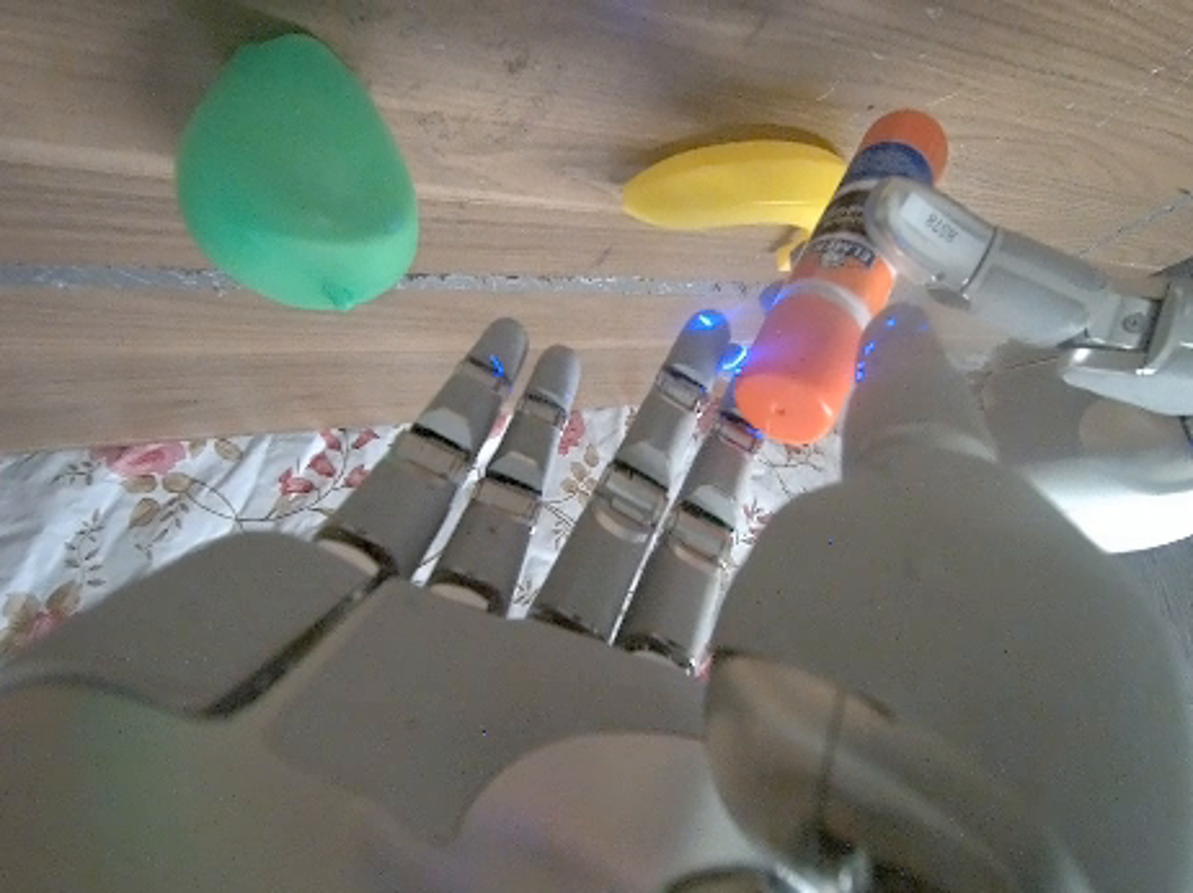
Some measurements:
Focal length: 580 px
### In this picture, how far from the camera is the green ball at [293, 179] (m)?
Close to 0.170 metres.

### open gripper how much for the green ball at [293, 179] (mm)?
66 millimetres

